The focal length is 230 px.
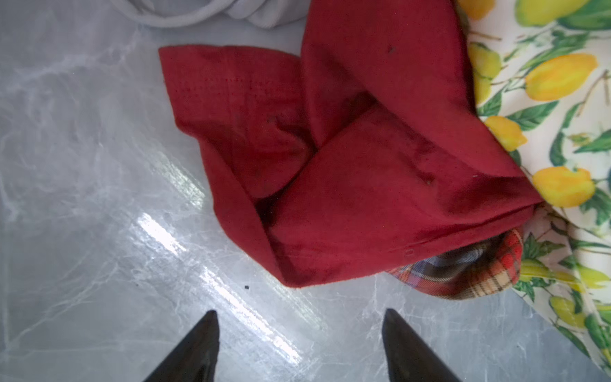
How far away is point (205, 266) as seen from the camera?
0.14m

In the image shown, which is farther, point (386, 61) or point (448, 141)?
point (448, 141)

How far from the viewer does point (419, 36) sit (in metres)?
0.11

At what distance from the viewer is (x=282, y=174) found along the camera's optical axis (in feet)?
0.41

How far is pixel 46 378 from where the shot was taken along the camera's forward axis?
13.4 cm

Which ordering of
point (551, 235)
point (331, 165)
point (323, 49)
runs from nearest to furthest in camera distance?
point (323, 49), point (331, 165), point (551, 235)

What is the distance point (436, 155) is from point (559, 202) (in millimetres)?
64

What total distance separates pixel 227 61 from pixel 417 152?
0.12 metres

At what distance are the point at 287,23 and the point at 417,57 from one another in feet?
0.25

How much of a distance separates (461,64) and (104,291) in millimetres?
233

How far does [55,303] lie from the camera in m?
0.13

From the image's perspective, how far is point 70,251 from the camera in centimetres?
12.6

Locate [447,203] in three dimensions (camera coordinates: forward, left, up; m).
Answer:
(0.145, -0.088, -0.008)

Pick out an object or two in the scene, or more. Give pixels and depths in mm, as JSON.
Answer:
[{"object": "grey cloth", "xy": [209, 6], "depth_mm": 109}]

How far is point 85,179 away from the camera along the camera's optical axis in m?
0.12

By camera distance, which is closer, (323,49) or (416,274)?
(323,49)

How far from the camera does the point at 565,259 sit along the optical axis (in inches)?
5.76

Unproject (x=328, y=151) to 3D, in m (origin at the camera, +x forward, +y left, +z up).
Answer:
(0.124, -0.012, 0.020)
